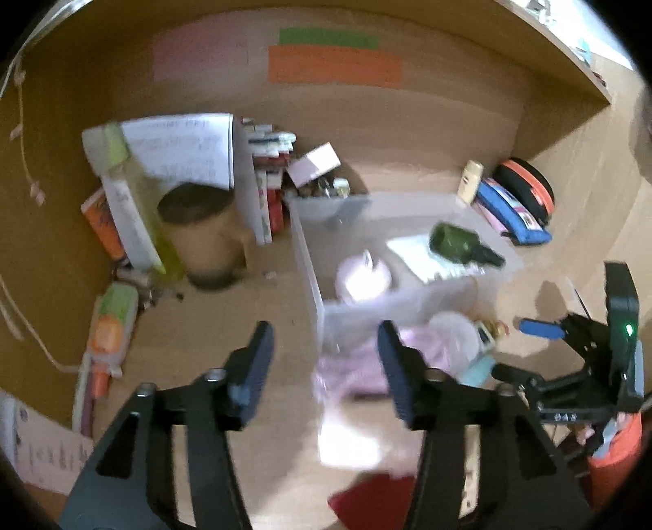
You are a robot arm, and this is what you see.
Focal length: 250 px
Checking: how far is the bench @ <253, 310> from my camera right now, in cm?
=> I'd say 27.0 cm.
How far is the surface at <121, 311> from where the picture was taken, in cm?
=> That's 21.8 cm.
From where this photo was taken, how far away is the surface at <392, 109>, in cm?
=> 35.0 cm or so.
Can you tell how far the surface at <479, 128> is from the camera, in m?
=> Roughly 0.382 m.
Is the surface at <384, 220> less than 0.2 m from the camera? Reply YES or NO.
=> NO
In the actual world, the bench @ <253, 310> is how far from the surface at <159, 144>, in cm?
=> I'd say 20.3 cm.
